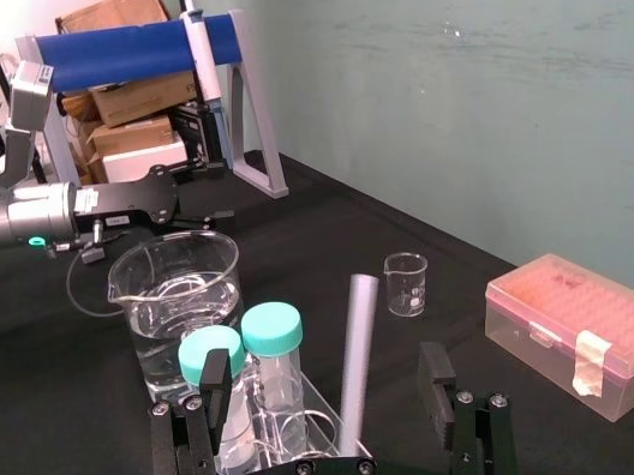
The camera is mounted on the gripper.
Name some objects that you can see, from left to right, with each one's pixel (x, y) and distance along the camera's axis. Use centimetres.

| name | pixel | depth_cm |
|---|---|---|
| cardboard box | [131, 101] | 182.7 |
| cardboard box | [133, 166] | 176.9 |
| cardboard box | [136, 136] | 178.4 |
| small glass beaker | [171, 287] | 37.1 |
| small glass beaker | [404, 271] | 42.8 |

